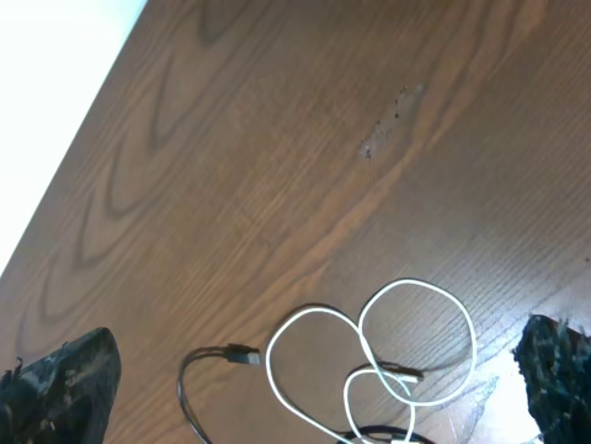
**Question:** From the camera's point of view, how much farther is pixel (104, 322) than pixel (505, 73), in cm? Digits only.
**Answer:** 19.5

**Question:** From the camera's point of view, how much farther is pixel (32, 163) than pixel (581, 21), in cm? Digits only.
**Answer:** 18.7

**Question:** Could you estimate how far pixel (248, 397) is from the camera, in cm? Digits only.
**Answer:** 45.5

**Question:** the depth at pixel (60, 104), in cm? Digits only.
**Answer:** 46.3

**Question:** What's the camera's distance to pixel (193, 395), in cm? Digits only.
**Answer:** 48.2

